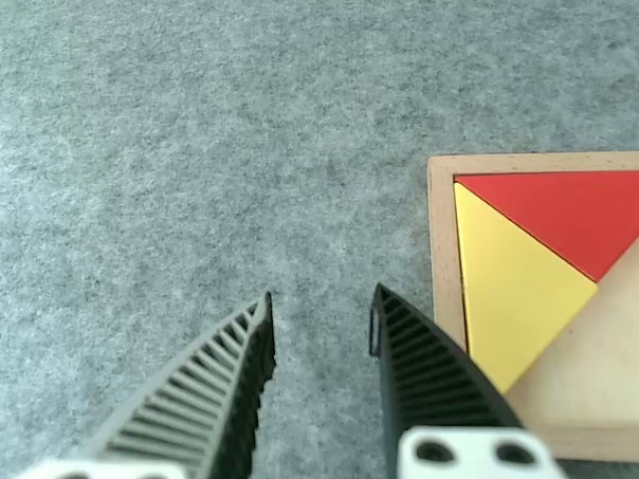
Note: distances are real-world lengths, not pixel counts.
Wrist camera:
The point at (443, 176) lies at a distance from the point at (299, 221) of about 6.7 centimetres.
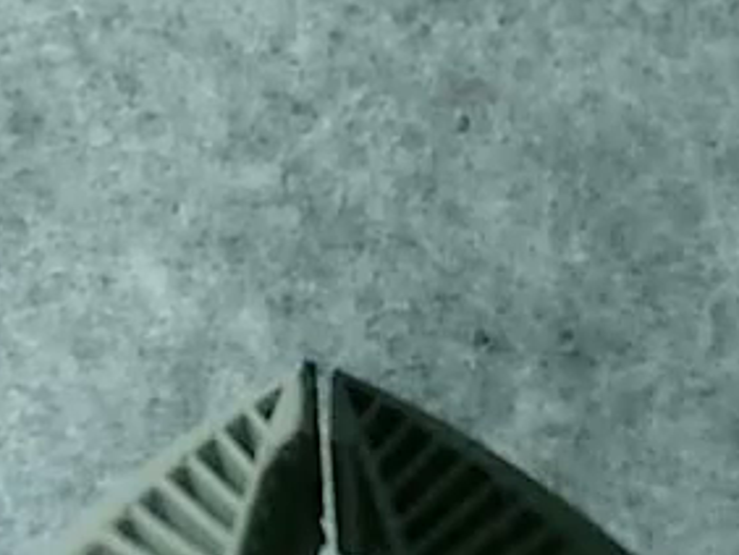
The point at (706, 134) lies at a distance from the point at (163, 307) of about 7.1 centimetres.
